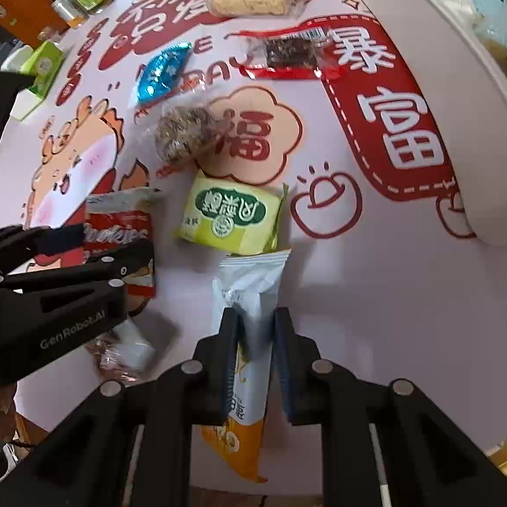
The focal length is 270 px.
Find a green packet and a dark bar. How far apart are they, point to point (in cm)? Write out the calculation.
Green packet: at (232, 214), depth ≈ 15.0 cm
Dark bar: at (293, 52), depth ≈ 16.4 cm
Offset across the image ≈ 13.7 cm
Depth offset = 16.4 - 15.0 = 1.4 cm
Total distance = √(offset across the image² + depth offset²) = √(13.7² + 1.4²) = 13.8 cm
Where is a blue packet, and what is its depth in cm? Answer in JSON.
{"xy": [163, 72], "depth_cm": 19.4}
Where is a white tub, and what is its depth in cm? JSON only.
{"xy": [429, 75], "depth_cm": 14.4}
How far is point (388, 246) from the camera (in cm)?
14.3
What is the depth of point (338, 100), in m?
0.167
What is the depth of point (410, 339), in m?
0.129
